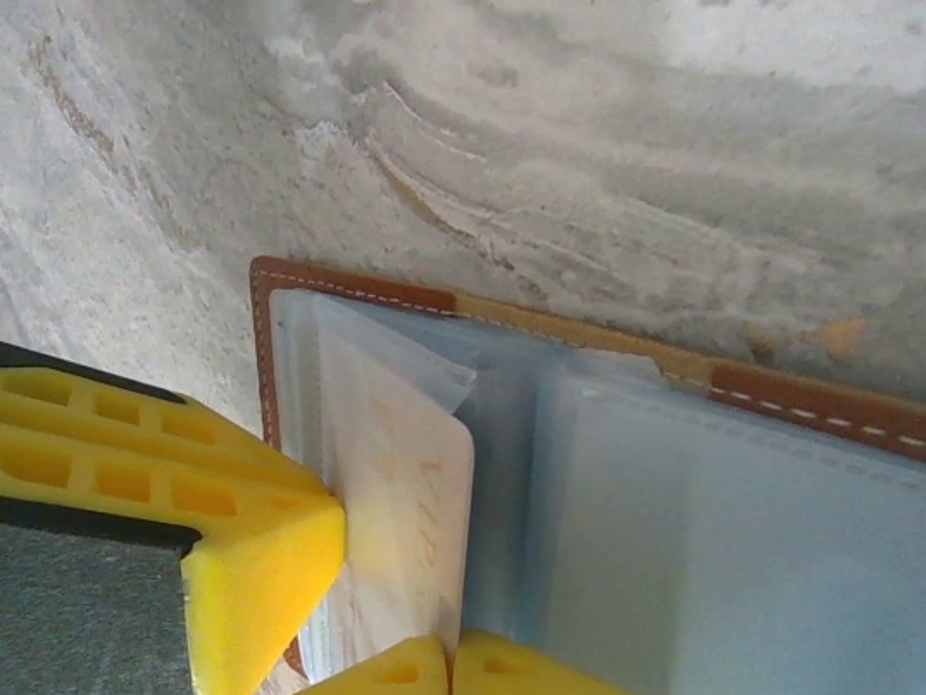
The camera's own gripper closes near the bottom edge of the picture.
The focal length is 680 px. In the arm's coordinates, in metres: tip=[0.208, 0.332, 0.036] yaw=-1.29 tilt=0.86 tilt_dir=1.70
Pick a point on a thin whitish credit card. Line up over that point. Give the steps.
Thin whitish credit card: at (395, 452)
Going straight down, the gripper lands at: (508, 633)
Offset right in the picture ≈ -0.017 m
Offset up in the picture ≈ 0.027 m
Picture right, in the arm's axes = (cos(yaw), sin(yaw)) = (cos(-1.29), sin(-1.29)) = (0.277, -0.961)
Picture up, in the arm's axes = (-sin(yaw), cos(yaw)) = (0.961, 0.277)
Move = offset right * picture right + offset up * picture up = -0.017 * (0.277, -0.961) + 0.027 * (0.961, 0.277) = (0.021, 0.024) m
Goal = tip + move = (0.208, 0.332) + (0.021, 0.024) = (0.229, 0.356) m
Length of the move = sqrt(0.021^2 + 0.024^2) = 0.032 m
Lined up before the move (within 0.02 m)? 0.032 >= 0.02, so no
